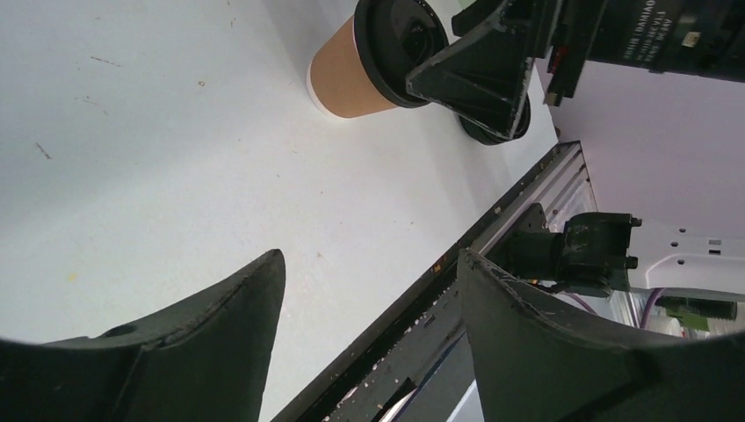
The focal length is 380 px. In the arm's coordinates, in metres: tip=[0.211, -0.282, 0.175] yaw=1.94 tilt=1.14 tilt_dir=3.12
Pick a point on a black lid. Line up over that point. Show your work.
Black lid: pixel (399, 31)
Where the gripper would land: (225, 258)
Gap right in the image ≈ 0.073 m
Gap up in the image ≈ 0.154 m
Image right, in the arm's axes = (cos(yaw), sin(yaw)) = (cos(1.94), sin(1.94)) = (-0.361, 0.933)
Image up, in the arm's axes = (-sin(yaw), cos(yaw)) = (-0.933, -0.361)
Move = gap right × image right + gap up × image up = 0.073 × (-0.361, 0.933) + 0.154 × (-0.933, -0.361) = (-0.170, 0.013) m
Target = tip + move = (0.211, -0.282) + (-0.170, 0.013) = (0.041, -0.269) m
Distance to move = √((-0.170)² + 0.013²) = 0.170 m
Lined up already (within 0.02 m)? 0.170 ≥ 0.02, so no
